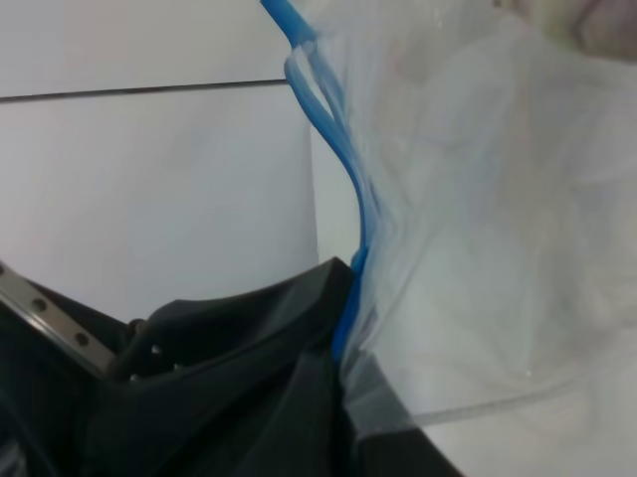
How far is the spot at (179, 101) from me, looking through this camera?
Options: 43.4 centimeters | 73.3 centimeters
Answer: 73.3 centimeters
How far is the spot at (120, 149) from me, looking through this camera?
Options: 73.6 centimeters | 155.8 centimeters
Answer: 73.6 centimeters
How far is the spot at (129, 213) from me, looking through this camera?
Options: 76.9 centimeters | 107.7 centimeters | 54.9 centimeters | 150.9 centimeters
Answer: 76.9 centimeters
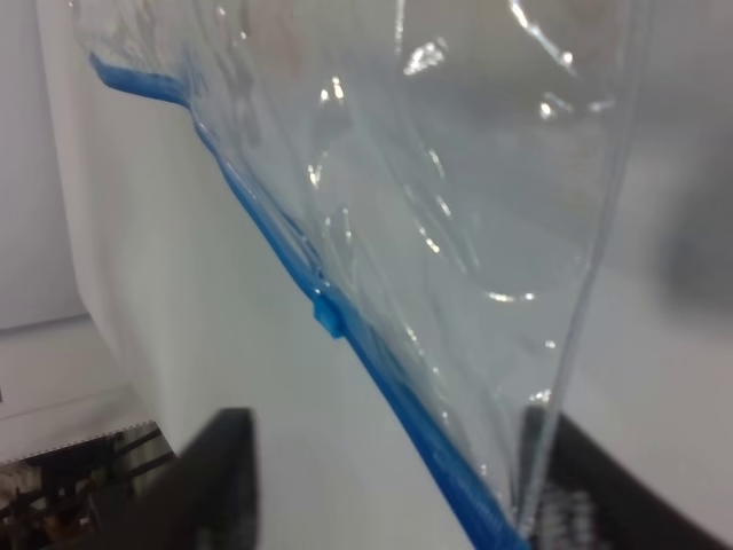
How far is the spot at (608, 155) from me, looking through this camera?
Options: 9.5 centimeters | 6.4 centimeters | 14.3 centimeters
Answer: 14.3 centimeters
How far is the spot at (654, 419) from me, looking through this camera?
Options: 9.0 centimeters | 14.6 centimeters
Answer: 14.6 centimeters
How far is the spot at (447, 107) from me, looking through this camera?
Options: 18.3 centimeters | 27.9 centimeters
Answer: 18.3 centimeters
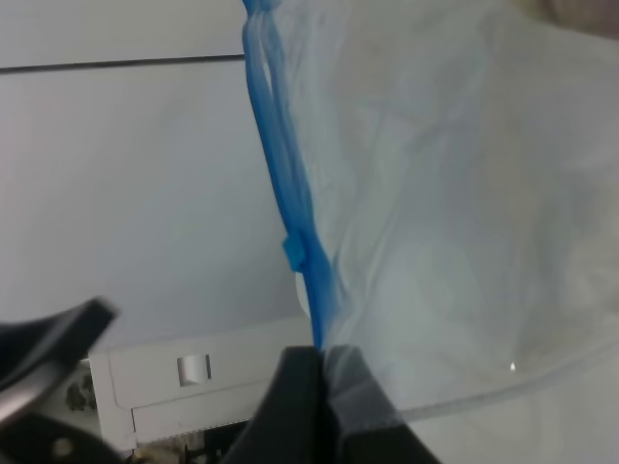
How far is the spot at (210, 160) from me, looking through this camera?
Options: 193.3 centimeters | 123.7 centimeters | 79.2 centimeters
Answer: 79.2 centimeters
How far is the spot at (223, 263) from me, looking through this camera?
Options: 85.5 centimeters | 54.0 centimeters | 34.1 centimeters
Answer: 85.5 centimeters
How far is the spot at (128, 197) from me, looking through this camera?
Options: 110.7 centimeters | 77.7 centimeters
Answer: 77.7 centimeters
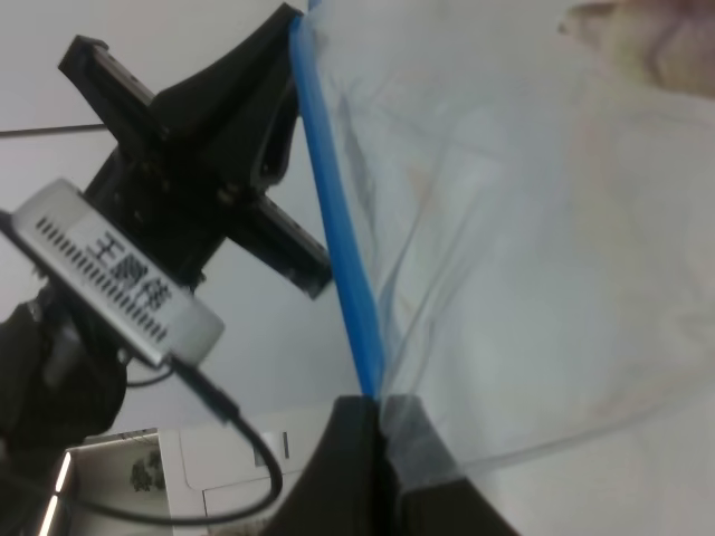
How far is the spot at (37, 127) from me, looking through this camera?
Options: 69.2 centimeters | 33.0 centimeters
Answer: 69.2 centimeters
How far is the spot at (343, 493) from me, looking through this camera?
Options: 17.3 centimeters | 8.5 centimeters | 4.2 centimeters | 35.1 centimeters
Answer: 8.5 centimeters
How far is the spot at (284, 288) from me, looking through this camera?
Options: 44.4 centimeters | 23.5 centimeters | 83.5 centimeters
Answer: 83.5 centimeters
